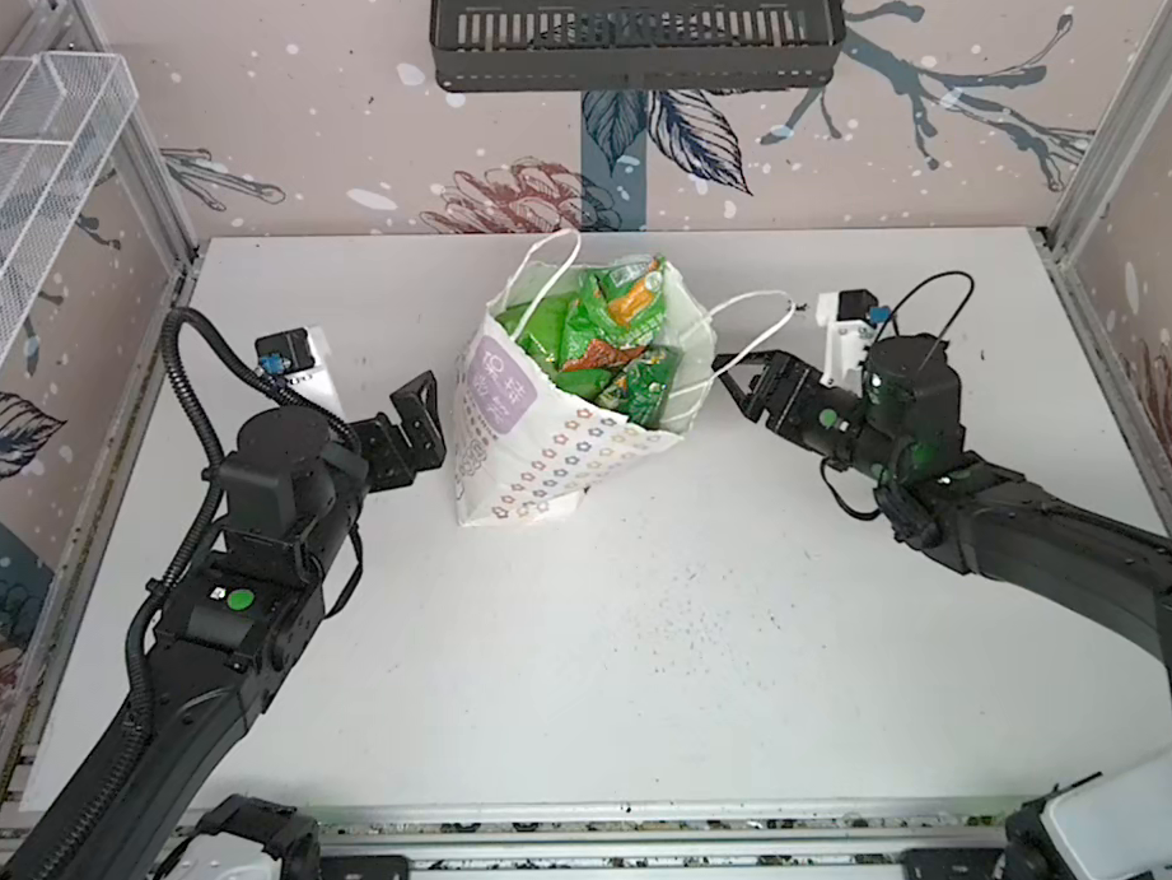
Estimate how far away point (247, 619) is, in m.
0.557
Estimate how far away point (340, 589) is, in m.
0.661
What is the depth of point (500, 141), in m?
1.150
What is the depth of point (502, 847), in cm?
78.1
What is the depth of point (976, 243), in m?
1.231
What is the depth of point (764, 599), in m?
0.917
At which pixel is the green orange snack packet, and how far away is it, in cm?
(624, 310), 88.4 cm
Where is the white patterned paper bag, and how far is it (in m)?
(569, 369), 0.870 m
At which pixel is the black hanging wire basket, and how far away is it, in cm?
(563, 23), 107.6 cm
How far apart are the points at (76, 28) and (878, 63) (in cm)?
89.1
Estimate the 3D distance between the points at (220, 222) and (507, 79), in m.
0.526
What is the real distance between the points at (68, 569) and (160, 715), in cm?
58.8
